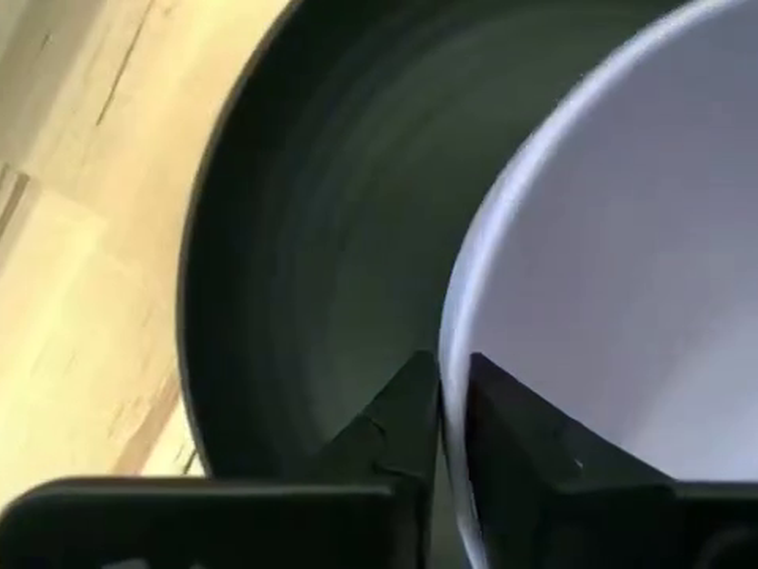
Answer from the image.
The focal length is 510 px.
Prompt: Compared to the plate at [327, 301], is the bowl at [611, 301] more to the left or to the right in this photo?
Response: Right

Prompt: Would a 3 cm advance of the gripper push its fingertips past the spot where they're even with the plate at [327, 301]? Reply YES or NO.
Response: NO

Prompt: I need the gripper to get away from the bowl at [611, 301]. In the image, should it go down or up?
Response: Down

